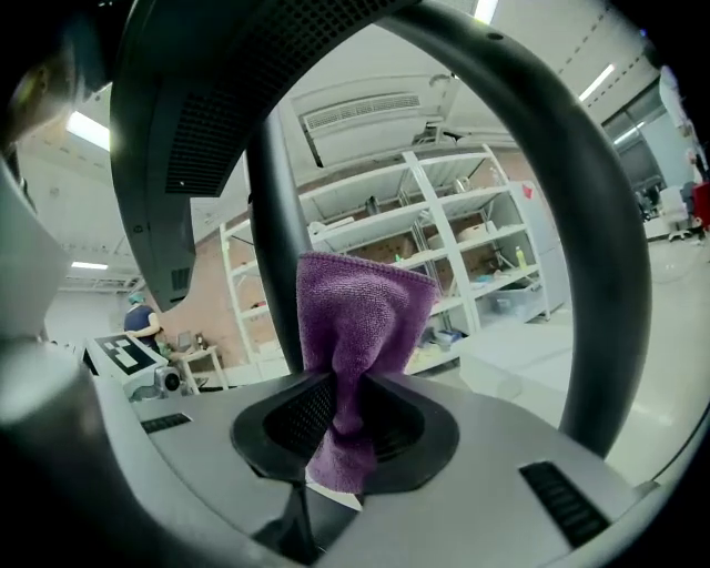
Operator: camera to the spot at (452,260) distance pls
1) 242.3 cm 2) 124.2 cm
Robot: 2)
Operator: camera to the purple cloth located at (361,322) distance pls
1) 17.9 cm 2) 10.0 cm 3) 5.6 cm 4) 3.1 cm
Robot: 2)
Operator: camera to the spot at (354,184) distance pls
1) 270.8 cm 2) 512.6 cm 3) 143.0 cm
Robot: 3)
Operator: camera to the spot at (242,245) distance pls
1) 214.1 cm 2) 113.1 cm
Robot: 1)
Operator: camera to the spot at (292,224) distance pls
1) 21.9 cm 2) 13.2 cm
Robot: 2)
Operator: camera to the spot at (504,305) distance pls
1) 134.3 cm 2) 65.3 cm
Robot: 1)
